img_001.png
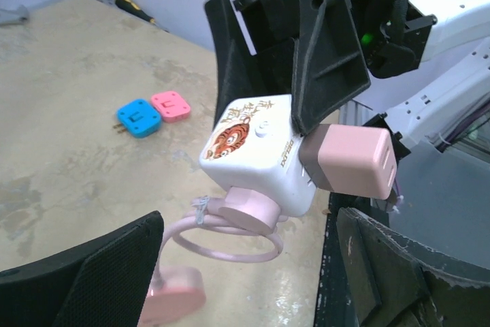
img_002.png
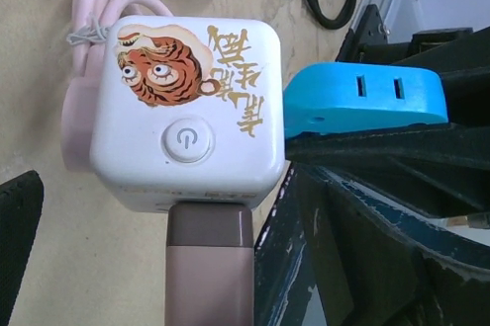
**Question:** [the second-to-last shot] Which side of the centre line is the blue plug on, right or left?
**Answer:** left

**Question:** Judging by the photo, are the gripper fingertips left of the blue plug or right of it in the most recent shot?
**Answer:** left

